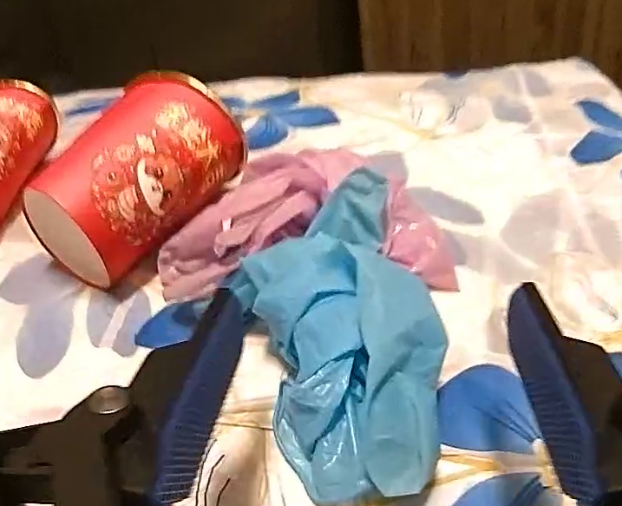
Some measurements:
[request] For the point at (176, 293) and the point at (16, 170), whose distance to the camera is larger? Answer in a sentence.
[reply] Comparing the point at (176, 293) with the point at (16, 170), the object at greater depth is the point at (16, 170).
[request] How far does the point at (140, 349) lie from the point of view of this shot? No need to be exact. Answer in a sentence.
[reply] The point at (140, 349) has a depth from the camera of 18 centimetres.
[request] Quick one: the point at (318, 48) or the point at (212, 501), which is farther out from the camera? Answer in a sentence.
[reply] Of the pair the point at (212, 501) and the point at (318, 48), the one farther out is the point at (318, 48).
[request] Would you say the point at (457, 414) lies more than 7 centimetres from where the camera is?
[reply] yes
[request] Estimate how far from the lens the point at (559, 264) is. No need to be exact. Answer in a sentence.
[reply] The point at (559, 264) appears at a camera distance of 21 centimetres.
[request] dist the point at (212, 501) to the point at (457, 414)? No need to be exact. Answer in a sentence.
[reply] Between the point at (212, 501) and the point at (457, 414), the distance is 8 centimetres.
